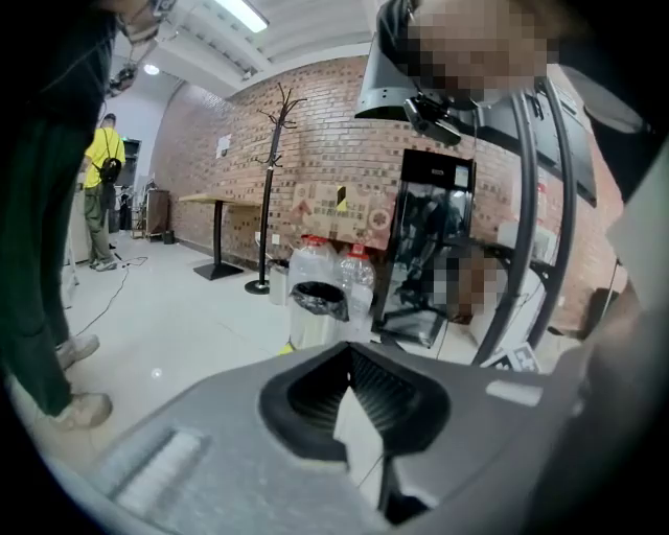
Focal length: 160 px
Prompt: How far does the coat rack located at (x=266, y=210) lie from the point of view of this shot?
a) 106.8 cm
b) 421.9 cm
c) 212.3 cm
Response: a)

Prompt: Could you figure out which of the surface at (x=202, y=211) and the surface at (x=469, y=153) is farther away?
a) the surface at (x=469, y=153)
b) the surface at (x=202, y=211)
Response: b)

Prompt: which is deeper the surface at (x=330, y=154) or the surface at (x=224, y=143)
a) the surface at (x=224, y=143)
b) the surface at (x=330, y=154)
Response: a)

